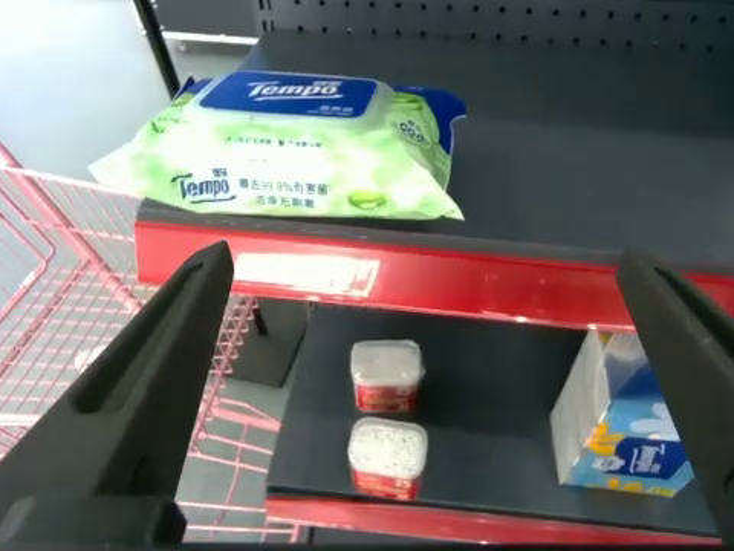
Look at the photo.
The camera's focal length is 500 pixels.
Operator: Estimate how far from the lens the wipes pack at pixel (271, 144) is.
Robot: 27.2 cm.
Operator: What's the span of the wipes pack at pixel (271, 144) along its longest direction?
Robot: 19.0 cm.
